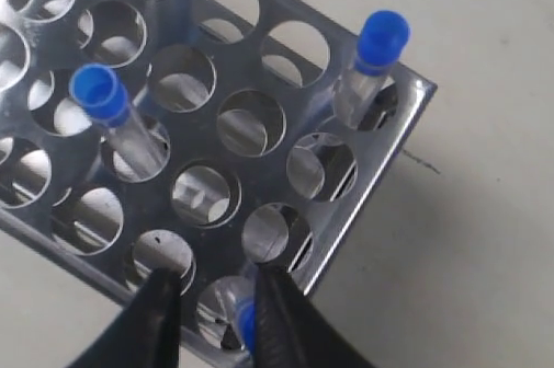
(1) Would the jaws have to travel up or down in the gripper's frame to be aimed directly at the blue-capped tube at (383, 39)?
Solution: up
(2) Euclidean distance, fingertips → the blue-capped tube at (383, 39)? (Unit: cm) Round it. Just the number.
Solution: 7
